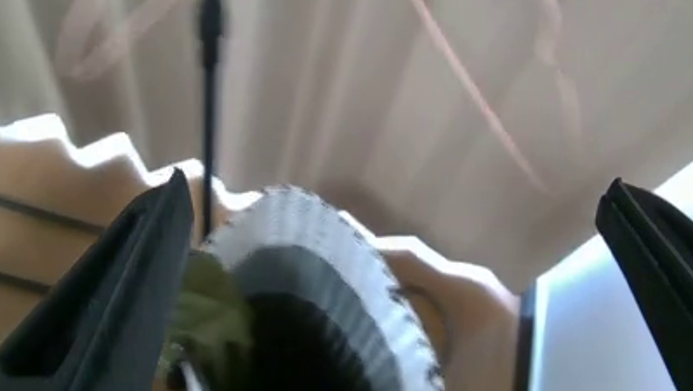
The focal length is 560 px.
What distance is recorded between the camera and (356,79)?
1039mm

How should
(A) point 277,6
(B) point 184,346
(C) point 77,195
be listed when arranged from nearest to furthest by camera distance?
(B) point 184,346 → (A) point 277,6 → (C) point 77,195

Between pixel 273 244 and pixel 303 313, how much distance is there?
0.537 feet

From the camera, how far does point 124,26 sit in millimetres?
1014

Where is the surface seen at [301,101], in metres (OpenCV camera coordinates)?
(-0.087, -0.181, 1.109)

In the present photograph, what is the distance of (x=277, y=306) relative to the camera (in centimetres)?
104.2

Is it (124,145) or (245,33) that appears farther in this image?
(124,145)

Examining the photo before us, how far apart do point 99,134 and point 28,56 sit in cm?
21.4

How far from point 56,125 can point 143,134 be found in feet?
0.622

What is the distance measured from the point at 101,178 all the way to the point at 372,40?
2.230ft

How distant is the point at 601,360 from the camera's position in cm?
94.9

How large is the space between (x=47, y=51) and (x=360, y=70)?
0.568 meters

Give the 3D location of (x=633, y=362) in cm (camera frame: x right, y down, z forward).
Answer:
(45.8, 26.6, 87.7)

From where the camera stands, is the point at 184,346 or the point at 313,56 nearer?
the point at 184,346

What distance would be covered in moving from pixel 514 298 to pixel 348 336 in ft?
1.603

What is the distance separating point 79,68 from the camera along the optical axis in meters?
1.093

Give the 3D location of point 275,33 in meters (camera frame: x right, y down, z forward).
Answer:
(-0.118, -0.268, 0.958)

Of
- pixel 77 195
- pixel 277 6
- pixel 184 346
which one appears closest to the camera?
pixel 184 346

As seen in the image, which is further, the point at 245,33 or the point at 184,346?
the point at 245,33

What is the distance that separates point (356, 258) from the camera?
2.911 feet

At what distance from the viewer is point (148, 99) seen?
46.86 inches

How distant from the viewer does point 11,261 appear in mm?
1121

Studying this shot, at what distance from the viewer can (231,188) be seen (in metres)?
1.325
